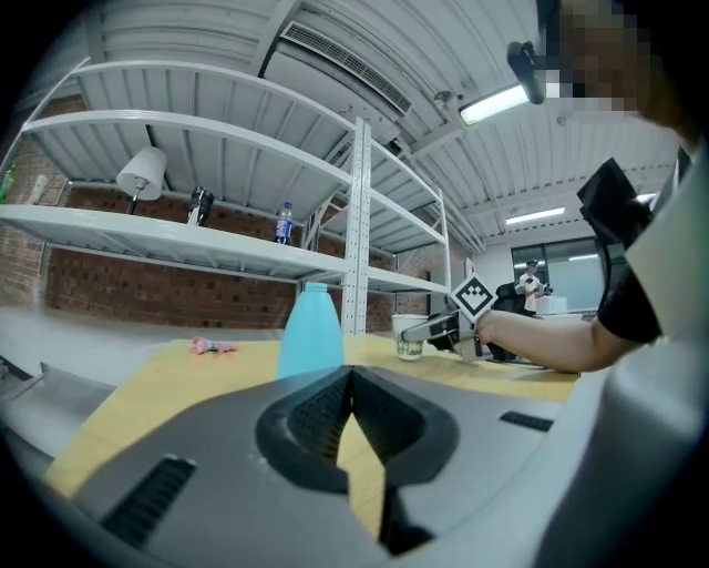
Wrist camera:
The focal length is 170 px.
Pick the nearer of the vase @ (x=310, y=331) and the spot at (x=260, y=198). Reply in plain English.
Between the vase @ (x=310, y=331) and the spot at (x=260, y=198), the one closer to the camera is the vase @ (x=310, y=331).

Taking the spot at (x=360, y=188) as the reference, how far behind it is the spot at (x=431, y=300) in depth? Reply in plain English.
Relative to the camera, the spot at (x=431, y=300) is deeper than the spot at (x=360, y=188) by 4.9 ft.

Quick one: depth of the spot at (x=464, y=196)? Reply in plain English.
The picture puts the spot at (x=464, y=196) at a depth of 8.4 ft.

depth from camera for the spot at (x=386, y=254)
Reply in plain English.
By my estimate, the spot at (x=386, y=254) is 5.7 ft from the camera.

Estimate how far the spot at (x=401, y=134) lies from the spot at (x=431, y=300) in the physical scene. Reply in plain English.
The distance separating the spot at (x=431, y=300) and the spot at (x=401, y=134) is roughly 7.2 ft.

